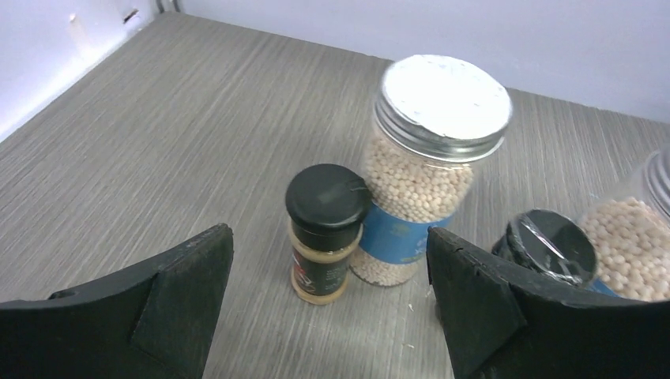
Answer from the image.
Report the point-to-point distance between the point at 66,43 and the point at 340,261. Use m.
0.389m
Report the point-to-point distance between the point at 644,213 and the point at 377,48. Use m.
0.367m
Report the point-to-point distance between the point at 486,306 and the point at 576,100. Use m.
0.443m
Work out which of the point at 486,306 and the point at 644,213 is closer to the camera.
the point at 486,306
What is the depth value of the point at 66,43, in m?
0.359m
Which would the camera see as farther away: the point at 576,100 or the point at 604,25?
the point at 576,100
